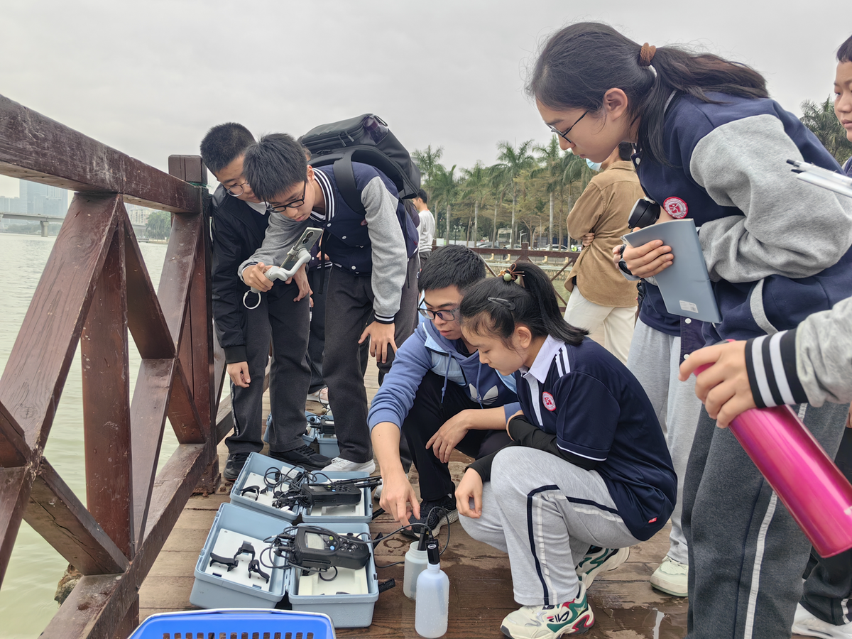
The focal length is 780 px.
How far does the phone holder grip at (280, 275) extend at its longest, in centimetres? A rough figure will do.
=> 30 centimetres.
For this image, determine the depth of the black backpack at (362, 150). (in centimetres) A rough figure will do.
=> 280 centimetres.
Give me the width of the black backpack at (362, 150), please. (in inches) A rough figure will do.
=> 13 inches.
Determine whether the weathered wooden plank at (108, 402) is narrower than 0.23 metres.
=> Yes.
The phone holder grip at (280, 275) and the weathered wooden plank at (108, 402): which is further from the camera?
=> The phone holder grip.
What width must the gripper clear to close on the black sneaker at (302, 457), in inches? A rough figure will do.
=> 4 inches.
